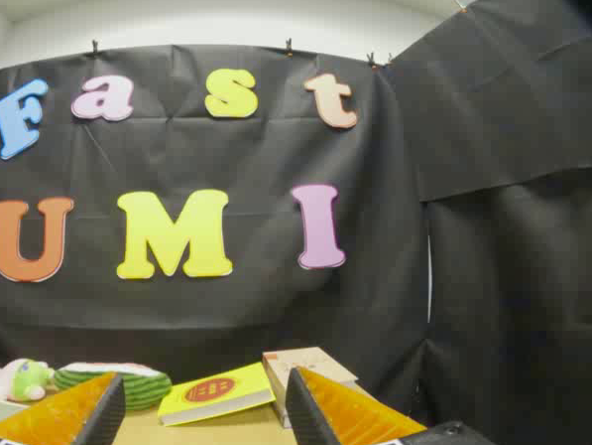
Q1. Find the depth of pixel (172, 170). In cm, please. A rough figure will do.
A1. 91 cm

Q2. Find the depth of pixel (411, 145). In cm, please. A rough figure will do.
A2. 114 cm

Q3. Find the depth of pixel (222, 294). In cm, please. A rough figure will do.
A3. 88 cm

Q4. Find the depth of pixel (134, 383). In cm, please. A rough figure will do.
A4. 56 cm

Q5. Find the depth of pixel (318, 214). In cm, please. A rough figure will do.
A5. 100 cm

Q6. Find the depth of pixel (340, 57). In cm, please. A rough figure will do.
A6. 117 cm

